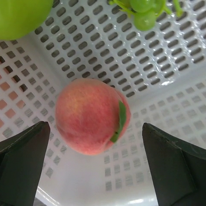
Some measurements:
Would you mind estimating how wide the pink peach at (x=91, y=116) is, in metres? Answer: Approximately 0.066 metres
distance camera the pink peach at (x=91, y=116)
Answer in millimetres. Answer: Approximately 135 millimetres
